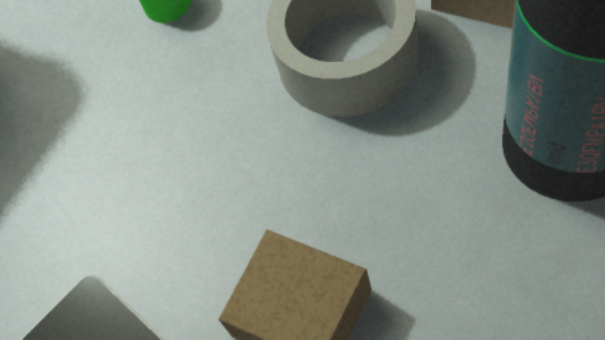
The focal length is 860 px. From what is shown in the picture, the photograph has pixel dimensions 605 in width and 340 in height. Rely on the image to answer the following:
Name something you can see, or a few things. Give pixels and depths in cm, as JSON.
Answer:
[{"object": "box", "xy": [297, 303], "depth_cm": 51.7}]

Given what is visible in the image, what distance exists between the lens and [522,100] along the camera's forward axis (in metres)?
0.499

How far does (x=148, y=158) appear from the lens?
2.059 feet

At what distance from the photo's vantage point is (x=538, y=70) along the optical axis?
461 mm

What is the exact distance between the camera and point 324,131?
0.614 meters

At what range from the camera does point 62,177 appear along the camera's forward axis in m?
0.632

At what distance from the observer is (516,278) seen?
0.542m

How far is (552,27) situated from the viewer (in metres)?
0.424
